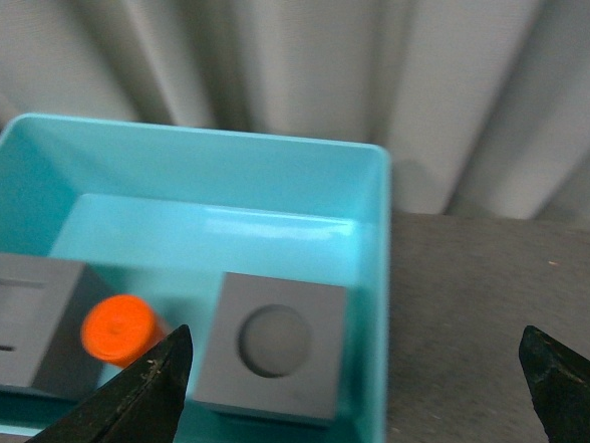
What's the approach-axis offset to the orange cylinder located at column 118, row 327 from the fingertips?
A: 0.127 m
B: 0.028 m
C: 0.060 m
D: 0.270 m
A
Do we move right or left to line up with the orange cylinder located at column 118, row 327?
A: right
B: left
B
The round-recess cube located at column 279, row 347, relative to the gripper: left side or right side?
A: left
B: right
A
how far in front of the tool tip is the round-recess cube located at column 279, row 347, along the approach
A: 0.434 m
B: 0.126 m
C: 0.234 m
D: 0.068 m
B
